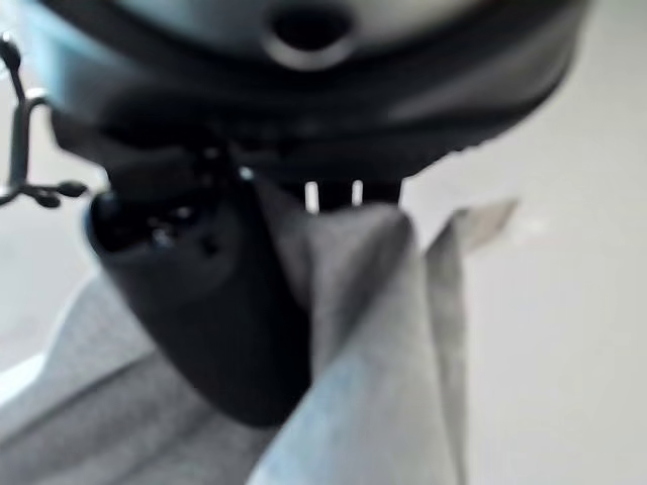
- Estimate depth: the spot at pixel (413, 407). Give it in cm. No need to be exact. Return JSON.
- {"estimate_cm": 7}
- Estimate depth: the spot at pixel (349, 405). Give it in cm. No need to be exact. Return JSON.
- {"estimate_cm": 7}
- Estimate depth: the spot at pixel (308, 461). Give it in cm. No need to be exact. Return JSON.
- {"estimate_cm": 7}
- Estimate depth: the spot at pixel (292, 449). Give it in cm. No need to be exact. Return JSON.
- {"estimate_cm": 7}
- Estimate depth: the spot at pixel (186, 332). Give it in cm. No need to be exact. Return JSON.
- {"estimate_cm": 7}
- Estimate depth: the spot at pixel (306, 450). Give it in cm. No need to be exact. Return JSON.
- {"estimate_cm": 7}
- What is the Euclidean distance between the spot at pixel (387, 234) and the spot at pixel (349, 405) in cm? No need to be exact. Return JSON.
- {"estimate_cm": 4}
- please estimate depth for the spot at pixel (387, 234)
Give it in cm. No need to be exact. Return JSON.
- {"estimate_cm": 8}
